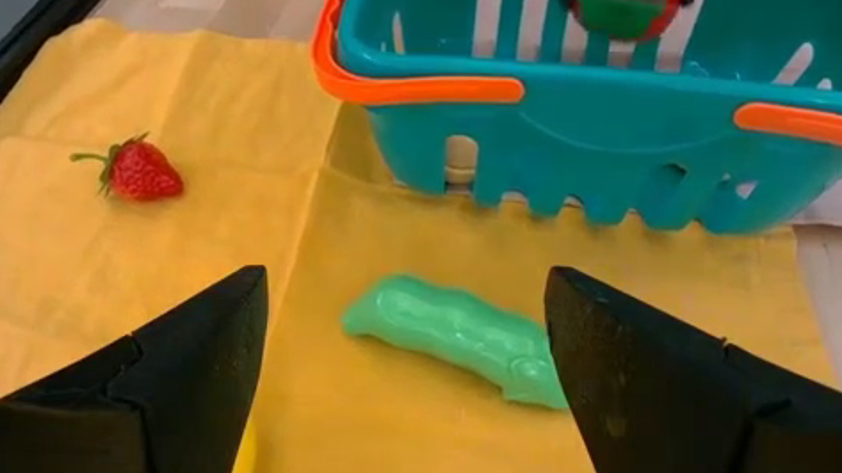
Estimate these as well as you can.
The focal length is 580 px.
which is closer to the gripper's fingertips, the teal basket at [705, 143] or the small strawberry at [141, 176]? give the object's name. the teal basket
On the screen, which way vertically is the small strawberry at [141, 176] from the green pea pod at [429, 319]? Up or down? up
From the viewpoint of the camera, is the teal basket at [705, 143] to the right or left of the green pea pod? right
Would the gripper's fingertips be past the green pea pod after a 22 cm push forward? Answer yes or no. yes
